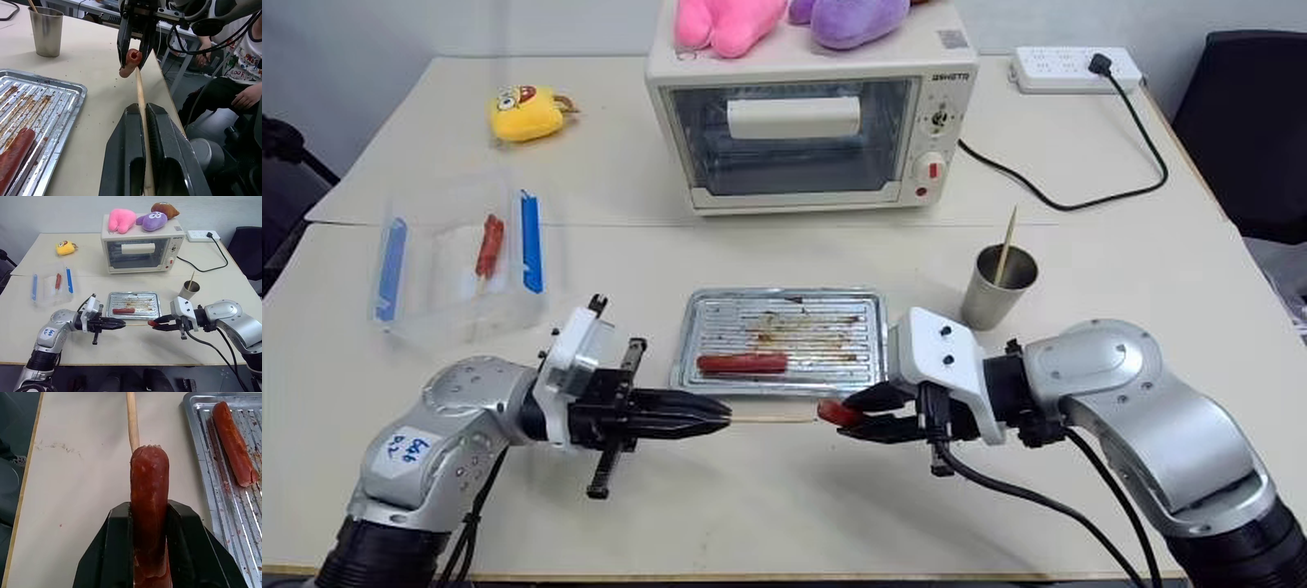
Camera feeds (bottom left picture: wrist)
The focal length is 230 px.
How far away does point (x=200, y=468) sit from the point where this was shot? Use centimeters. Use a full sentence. Point (x=200, y=468) sits 20.8 cm from the camera.
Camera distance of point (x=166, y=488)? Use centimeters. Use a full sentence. The depth of point (x=166, y=488) is 8.3 cm.
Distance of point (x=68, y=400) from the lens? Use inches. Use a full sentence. Measured from the camera, point (x=68, y=400) is 10.4 in away.
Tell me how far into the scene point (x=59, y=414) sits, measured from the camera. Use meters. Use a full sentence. Relative to the camera, point (x=59, y=414) sits at a depth of 0.254 m.
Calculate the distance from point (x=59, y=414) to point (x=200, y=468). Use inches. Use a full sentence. The direct distance between point (x=59, y=414) and point (x=200, y=468) works out to 6.4 in.
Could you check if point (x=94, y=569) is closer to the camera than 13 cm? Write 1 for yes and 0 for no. 1
